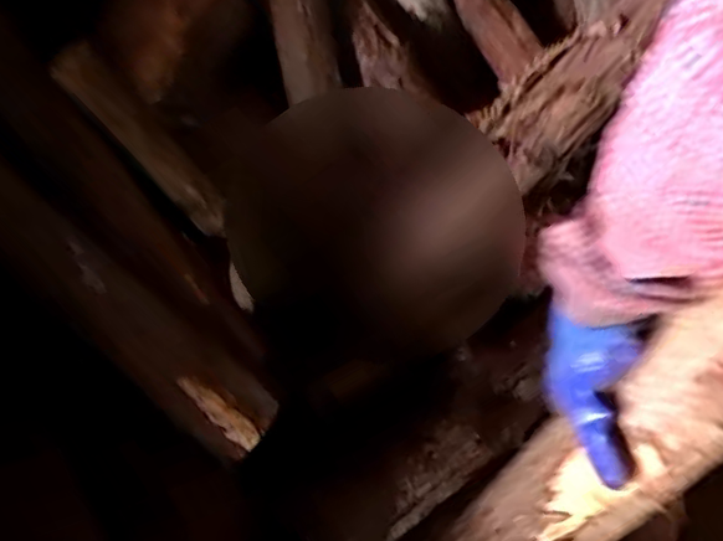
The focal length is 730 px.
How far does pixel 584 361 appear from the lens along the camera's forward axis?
50.8 cm

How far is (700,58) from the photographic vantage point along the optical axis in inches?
13.52

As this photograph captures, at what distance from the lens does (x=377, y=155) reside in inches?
42.33

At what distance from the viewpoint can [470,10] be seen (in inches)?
39.36

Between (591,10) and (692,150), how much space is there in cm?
73.0

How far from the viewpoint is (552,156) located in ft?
2.84

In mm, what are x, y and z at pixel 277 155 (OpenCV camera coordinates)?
(-118, -162, 1033)

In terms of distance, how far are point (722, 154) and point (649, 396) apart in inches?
7.98

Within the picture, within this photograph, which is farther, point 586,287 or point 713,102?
point 586,287

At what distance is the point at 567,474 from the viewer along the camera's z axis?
1.802 ft

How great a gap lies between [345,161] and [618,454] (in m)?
0.64

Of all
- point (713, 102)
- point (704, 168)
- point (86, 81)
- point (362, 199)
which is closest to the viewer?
point (713, 102)

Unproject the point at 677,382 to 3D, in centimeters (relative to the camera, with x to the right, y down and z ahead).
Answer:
(21.4, 7.6, 49.7)

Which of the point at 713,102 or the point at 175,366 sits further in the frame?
the point at 175,366

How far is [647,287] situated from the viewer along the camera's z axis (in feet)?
1.50

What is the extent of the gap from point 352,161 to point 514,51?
0.27 meters

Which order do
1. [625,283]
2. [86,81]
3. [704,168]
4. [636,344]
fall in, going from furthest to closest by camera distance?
[86,81] > [636,344] > [625,283] > [704,168]

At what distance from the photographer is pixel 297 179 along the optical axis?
1056 millimetres

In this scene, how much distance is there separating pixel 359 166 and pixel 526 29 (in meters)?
0.30

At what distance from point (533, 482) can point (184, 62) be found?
2.165 ft

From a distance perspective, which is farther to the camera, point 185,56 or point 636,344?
point 185,56

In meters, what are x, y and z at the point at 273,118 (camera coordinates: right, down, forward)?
(-0.122, -0.213, 1.024)

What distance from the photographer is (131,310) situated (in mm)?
793
